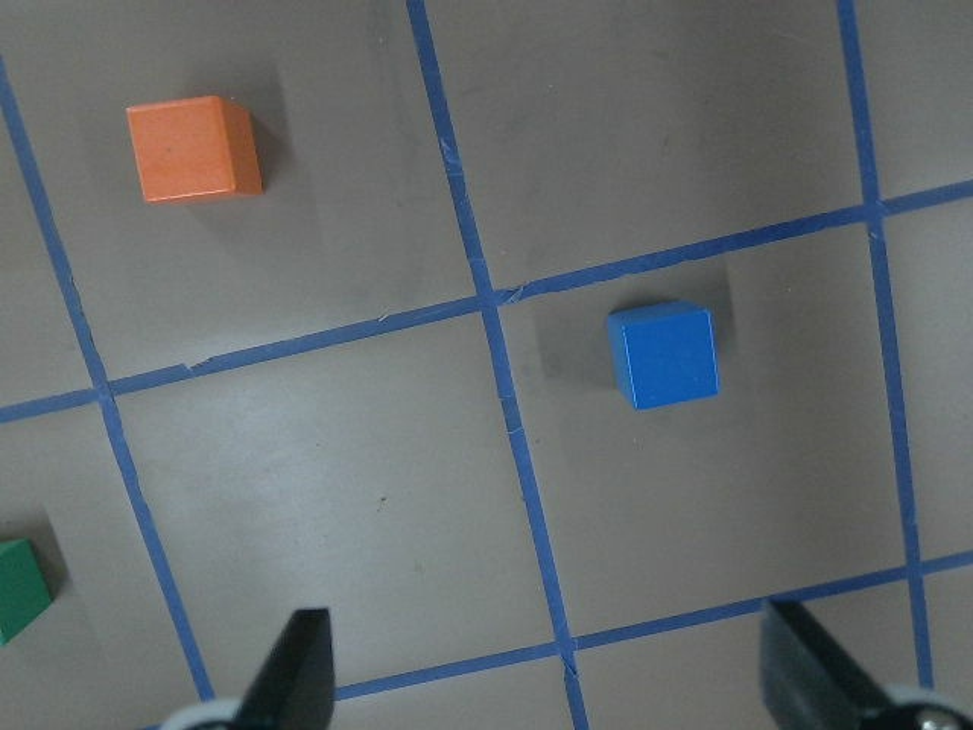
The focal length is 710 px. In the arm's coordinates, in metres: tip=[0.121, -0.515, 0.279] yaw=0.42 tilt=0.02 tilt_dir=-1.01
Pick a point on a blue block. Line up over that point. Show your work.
Blue block: pixel (663, 349)
Going straight down, the gripper lands at: (508, 397)
Error right in the picture ≈ 0.084 m
Error up in the picture ≈ 0.035 m
Picture right, in the arm's axes = (cos(yaw), sin(yaw)) = (cos(0.42), sin(0.42)) = (0.913, 0.408)
Picture up, in the arm's axes = (-sin(yaw), cos(yaw)) = (-0.408, 0.913)
Move = error right × picture right + error up × picture up = 0.084 × (0.913, 0.408) + 0.035 × (-0.408, 0.913) = (0.062, 0.066) m
New position = tip + move = (0.121, -0.515) + (0.062, 0.066) = (0.183, -0.449) m
Distance to move = √(0.062² + 0.066²) = 0.091 m
Lined up to begin with (within 0.02 m)? 0.091 ≥ 0.02, so no
